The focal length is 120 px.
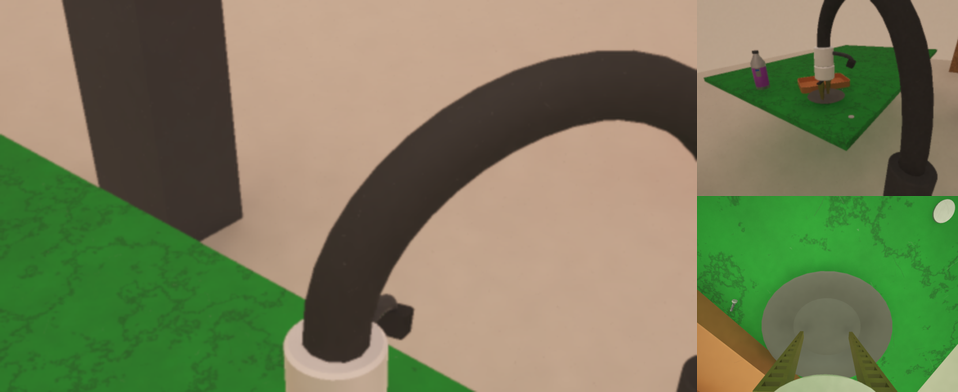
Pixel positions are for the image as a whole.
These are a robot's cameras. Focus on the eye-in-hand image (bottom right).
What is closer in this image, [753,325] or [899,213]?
[899,213]

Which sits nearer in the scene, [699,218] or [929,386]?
[699,218]

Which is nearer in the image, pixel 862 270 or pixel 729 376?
pixel 862 270

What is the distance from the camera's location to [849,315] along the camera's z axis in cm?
15.6

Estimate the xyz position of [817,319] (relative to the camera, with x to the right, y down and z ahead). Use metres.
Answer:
(-0.013, 0.033, 0.159)

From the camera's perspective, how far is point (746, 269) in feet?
0.46

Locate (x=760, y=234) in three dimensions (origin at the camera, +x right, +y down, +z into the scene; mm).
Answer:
(-70, -62, 129)

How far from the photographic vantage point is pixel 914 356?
0.18 m

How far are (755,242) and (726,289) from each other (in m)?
0.07

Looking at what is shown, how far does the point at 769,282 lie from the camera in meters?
0.15

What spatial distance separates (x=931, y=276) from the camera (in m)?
0.14

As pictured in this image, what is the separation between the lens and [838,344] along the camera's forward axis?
0.17 metres

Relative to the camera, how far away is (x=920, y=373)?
19.6cm

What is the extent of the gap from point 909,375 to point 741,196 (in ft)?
1.04

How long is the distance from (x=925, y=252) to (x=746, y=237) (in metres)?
0.19

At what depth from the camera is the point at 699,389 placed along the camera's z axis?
206 millimetres

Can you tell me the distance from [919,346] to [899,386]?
3.35 inches

